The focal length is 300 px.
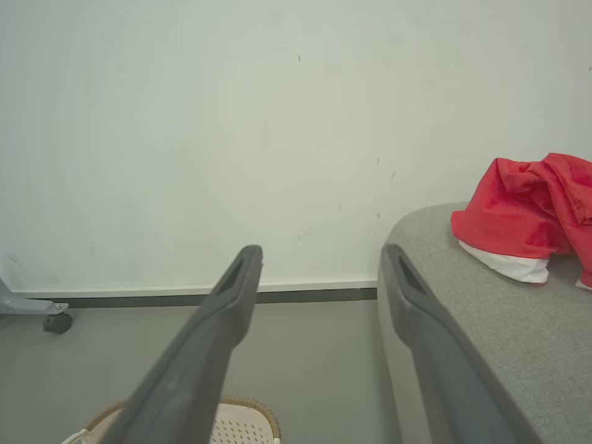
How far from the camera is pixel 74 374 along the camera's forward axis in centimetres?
71.8

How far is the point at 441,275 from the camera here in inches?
13.94

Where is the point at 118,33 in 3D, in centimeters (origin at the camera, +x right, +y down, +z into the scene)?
(-33.6, -35.9, 62.4)

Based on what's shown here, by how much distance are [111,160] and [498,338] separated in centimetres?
81.5

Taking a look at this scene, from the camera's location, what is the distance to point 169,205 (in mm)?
760

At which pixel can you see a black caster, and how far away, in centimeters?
[57, 322], 83.7 centimeters

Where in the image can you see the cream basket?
[245, 422]

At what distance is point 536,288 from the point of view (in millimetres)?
279

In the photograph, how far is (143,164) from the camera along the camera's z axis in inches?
28.68

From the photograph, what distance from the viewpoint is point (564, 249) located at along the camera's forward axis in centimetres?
28.1

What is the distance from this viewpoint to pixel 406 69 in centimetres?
56.6

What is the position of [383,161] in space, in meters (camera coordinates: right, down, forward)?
(0.190, -0.132, 0.641)

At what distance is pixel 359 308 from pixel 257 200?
0.38 metres

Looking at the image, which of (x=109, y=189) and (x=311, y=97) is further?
(x=109, y=189)

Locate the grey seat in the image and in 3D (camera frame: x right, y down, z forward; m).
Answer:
(584, 357), at (0.236, 0.111, 0.204)

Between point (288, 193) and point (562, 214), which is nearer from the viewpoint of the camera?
point (562, 214)

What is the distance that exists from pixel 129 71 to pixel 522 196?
28.69 inches

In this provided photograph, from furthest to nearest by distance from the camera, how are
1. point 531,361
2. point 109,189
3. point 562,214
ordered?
1. point 109,189
2. point 562,214
3. point 531,361

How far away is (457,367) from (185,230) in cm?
78.5

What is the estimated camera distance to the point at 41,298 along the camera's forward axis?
925 mm
